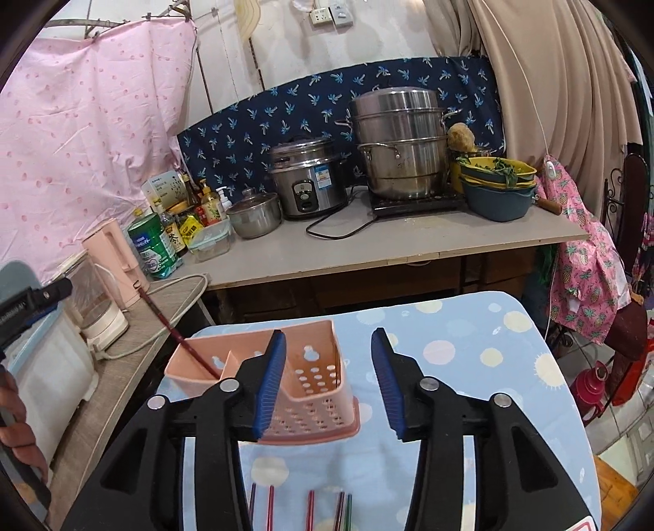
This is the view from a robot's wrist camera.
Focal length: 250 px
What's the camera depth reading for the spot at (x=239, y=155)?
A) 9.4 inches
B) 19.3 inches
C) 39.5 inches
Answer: C)
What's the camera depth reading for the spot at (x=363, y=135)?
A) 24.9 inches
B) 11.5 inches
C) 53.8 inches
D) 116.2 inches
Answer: A)
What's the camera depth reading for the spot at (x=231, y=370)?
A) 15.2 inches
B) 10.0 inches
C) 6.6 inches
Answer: B)
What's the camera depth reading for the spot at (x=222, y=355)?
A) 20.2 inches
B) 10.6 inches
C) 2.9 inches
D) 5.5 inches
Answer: B)
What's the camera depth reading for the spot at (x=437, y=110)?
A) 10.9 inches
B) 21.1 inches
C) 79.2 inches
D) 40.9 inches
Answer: B)
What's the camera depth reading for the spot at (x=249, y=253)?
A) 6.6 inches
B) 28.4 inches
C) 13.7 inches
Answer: B)
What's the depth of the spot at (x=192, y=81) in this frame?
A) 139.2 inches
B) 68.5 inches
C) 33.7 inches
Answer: C)
